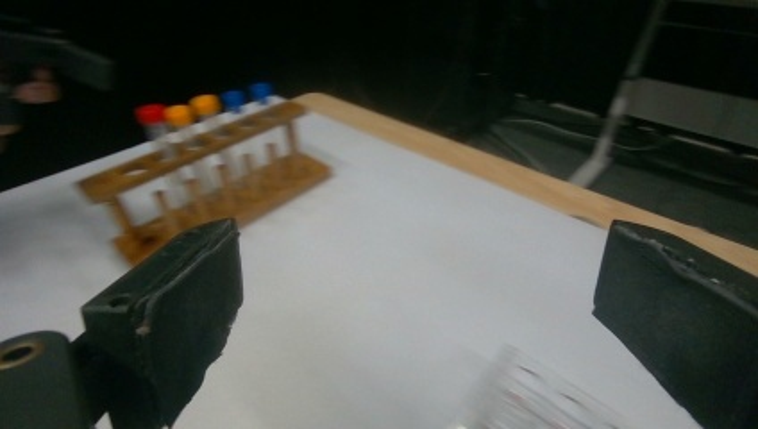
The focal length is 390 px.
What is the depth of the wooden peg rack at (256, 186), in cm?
39.0
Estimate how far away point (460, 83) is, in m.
1.61
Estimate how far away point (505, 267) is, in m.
0.37
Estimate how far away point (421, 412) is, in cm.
26.6
